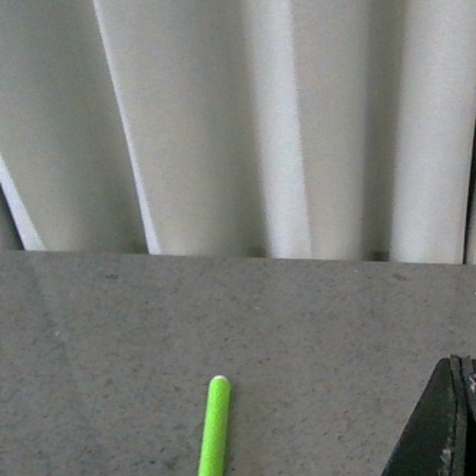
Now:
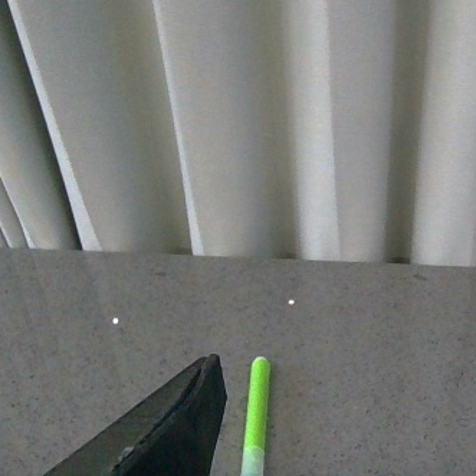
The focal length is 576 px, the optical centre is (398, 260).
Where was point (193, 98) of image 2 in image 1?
[139, 80]
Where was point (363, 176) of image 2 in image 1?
[335, 166]
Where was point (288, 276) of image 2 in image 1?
[254, 278]
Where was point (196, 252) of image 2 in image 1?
[152, 250]
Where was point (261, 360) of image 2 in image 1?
[219, 379]
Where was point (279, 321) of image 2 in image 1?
[242, 331]
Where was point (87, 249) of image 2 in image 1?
[29, 249]
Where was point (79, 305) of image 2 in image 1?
[17, 315]
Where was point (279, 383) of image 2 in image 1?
[240, 405]
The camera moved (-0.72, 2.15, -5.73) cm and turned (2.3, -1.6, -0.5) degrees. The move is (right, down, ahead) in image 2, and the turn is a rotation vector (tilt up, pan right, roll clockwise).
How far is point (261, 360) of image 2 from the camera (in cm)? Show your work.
In image 1: (219, 379)
Lens distortion: small
With the camera's turn undone = (219, 379) rotated by (-2.3, 1.6, 0.5) degrees = (234, 401)
Disparity in y = 401 - 360 = 41 px
Pixels from centre = 401 - 260 = 141 px
Depth = (focal length * move down - pixels from centre * move ahead) / disparity = (576 * 2.15 - 141 * (-5.73)) / 41 = (1238.4 - (-807.93)) / 41 = 2046.33 / 41 = 49.9 cm
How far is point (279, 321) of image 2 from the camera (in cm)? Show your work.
In image 1: (242, 331)
Lens distortion: small
With the camera's turn undone = (242, 331) rotated by (-2.3, 1.6, 0.5) degrees = (258, 353)
Disparity in y = 353 - 321 = 32 px
Pixels from centre = 353 - 260 = 93 px
Depth = (focal length * move down - pixels from centre * move ahead) / disparity = (576 * 2.15 - 93 * (-5.73)) / 32 = (1238.4 - (-532.89)) / 32 = 1771.29 / 32 = 55.4 cm
